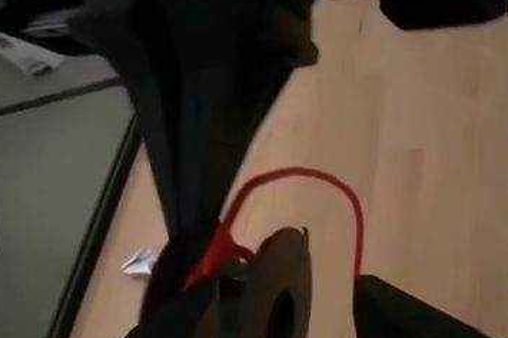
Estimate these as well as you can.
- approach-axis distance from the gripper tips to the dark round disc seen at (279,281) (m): 0.043
